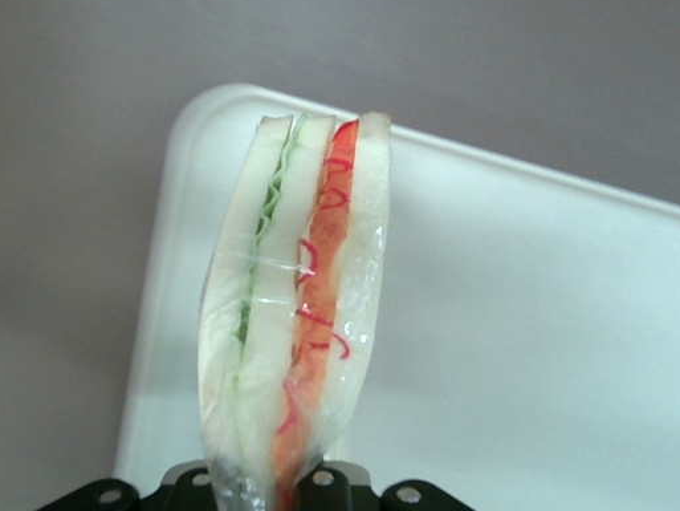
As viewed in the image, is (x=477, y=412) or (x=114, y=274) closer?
(x=114, y=274)

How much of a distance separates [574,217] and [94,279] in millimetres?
244

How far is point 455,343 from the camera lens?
0.27 m

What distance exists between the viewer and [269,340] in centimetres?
12.2

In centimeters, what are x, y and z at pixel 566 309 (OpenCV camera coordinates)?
(11.6, 2.8, 26.8)

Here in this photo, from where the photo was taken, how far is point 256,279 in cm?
13.0

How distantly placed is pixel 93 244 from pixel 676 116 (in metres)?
0.29

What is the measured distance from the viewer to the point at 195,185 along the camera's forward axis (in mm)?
249

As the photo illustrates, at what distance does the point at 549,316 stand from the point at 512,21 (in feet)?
0.47

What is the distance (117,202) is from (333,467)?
186mm

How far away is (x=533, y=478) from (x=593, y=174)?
6.81 inches

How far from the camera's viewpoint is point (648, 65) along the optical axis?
9.44 inches

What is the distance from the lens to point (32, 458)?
29.0 cm

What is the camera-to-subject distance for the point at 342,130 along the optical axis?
0.16 meters

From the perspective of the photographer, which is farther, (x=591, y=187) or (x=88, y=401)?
(x=88, y=401)

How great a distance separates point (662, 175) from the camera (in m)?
0.25

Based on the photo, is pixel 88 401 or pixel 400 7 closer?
pixel 400 7

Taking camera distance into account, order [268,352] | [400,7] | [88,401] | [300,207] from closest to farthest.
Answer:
[268,352], [300,207], [400,7], [88,401]

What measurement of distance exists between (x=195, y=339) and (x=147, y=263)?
47 millimetres

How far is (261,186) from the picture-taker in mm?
148

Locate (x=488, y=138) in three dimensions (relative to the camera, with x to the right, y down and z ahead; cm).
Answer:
(6.9, -5.5, 24.6)

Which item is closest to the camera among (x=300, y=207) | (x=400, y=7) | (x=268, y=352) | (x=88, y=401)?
(x=268, y=352)

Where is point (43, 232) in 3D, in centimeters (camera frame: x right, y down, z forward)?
(-15.1, -1.1, 25.4)
